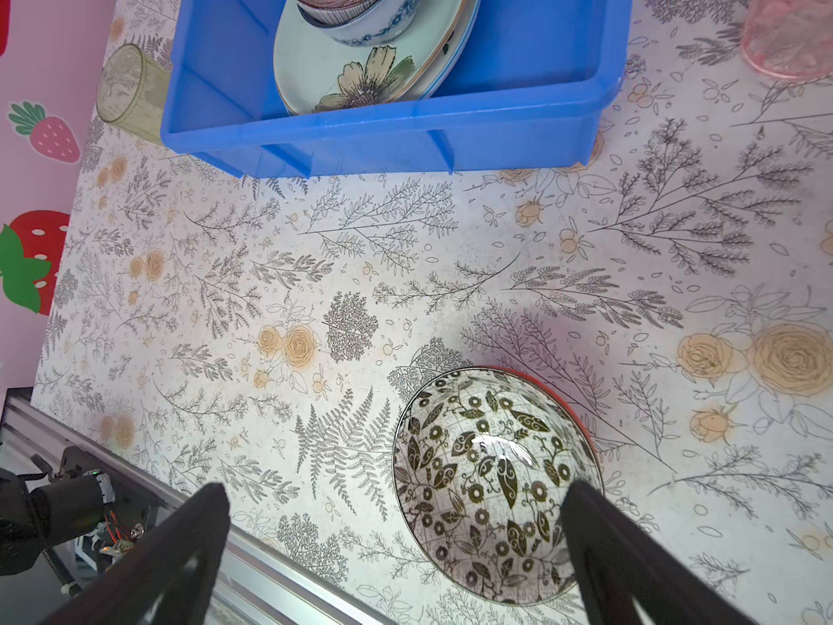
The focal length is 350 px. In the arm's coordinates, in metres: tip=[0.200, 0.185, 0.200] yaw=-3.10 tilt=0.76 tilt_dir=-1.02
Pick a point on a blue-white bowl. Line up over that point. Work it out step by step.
Blue-white bowl: at (382, 22)
Going straight down, the gripper lands at: (492, 424)
Offset right in the picture ~ -0.055 m
Offset up in the picture ~ 0.270 m
Picture right, in the arm's axes = (cos(yaw), sin(yaw)) = (cos(-3.10), sin(-3.10)) = (-0.999, -0.042)
Picture up, in the arm's axes = (-sin(yaw), cos(yaw)) = (0.042, -0.999)
Move = offset right * picture right + offset up * picture up = -0.055 * (-0.999, -0.042) + 0.270 * (0.042, -0.999) = (0.066, -0.267) m
New position = tip + move = (0.200, 0.185) + (0.066, -0.267) = (0.266, -0.082) m
Distance to move = sqrt(0.066**2 + (-0.267)**2) = 0.275 m
Already lined up (within 0.02 m)? 0.275 >= 0.02, so no
